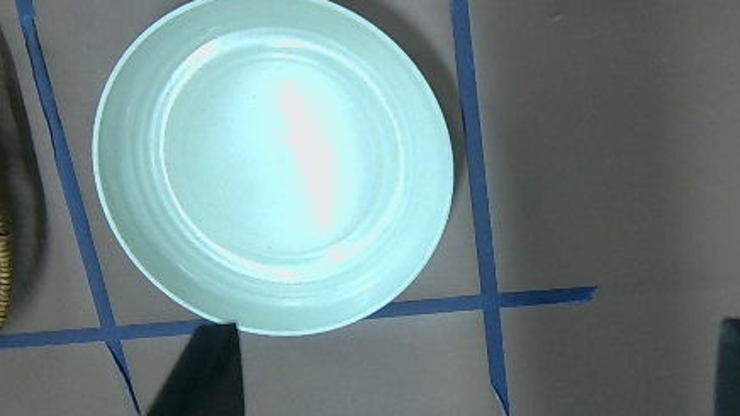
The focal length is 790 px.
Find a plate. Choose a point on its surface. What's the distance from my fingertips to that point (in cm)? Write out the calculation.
Where the fingertips would meet: at (477, 340), depth ≈ 15.9 cm
Plate: at (274, 153), depth ≈ 44.5 cm
Ahead = object depth - fingertip depth = 44.5 - 15.9 = 28.6 cm
Right of the fingertips ≈ -9.4 cm
Down from the fingertips ≈ -3.5 cm
Total distance = sqrt(ahead^2 + right^2 + down^2) = sqrt(28.6^2 + (-9.4)^2 + (-3.5)^2) = 30.3 cm
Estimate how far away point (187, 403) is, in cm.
11.5
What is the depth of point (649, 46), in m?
0.423
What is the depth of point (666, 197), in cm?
44.7
